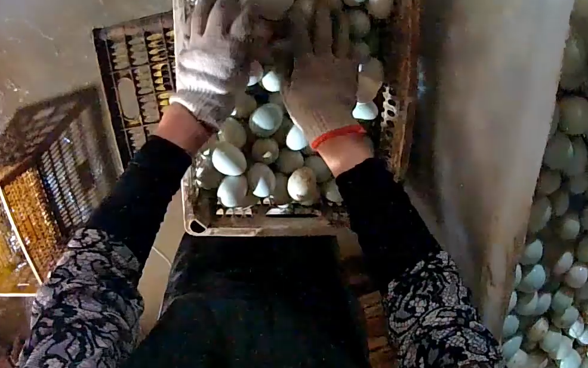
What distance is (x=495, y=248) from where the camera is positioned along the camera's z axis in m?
0.296

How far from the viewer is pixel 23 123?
3.293ft

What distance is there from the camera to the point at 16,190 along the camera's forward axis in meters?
0.964

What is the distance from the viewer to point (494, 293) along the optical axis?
0.301 metres

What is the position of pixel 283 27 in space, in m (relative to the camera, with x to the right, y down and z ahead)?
(-0.009, -0.199, 0.435)

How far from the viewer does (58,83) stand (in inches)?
39.24

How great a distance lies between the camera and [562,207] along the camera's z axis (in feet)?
1.122

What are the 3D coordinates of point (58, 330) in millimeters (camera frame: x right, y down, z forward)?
(-173, 108, 214)

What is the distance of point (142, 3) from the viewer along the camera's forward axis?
0.923 m

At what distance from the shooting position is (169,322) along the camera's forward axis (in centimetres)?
46.5

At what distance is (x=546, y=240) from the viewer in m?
0.361
